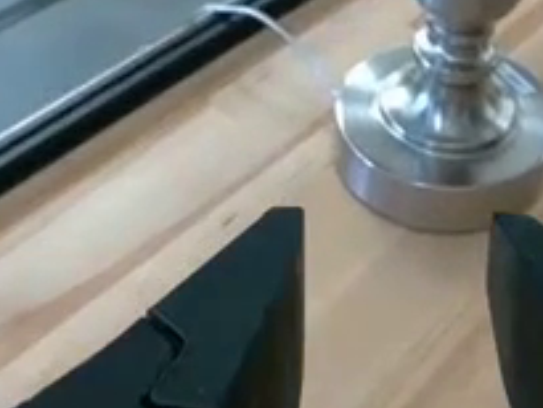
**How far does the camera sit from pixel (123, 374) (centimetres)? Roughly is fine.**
approximately 7 centimetres

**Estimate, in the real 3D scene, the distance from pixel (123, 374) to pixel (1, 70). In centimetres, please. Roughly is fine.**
approximately 223 centimetres

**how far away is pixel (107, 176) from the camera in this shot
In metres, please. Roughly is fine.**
approximately 0.51 metres

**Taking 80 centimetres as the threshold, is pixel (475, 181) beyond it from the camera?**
nope

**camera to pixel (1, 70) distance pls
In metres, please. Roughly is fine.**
approximately 2.16 metres

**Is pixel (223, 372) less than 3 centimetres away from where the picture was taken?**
nope

